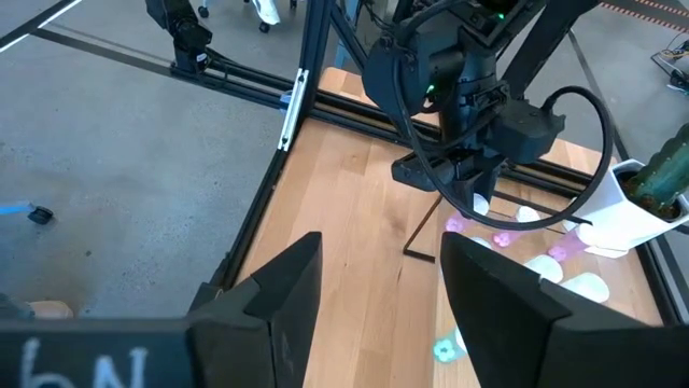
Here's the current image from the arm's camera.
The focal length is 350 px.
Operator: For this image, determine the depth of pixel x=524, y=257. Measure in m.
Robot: 0.444
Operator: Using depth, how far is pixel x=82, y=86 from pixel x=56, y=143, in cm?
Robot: 39.0
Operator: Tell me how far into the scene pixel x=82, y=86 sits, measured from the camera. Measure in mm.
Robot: 1727
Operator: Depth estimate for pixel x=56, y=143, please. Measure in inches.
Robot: 59.3
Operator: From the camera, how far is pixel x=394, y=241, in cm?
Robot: 59.0
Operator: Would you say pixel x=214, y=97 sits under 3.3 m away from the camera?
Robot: Yes
